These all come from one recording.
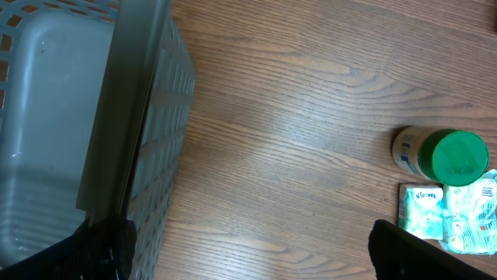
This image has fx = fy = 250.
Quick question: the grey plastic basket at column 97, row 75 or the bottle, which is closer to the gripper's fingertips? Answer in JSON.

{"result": "bottle"}

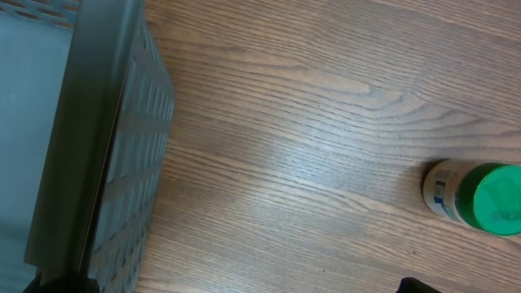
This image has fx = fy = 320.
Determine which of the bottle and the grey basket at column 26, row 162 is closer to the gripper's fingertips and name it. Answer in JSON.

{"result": "bottle"}

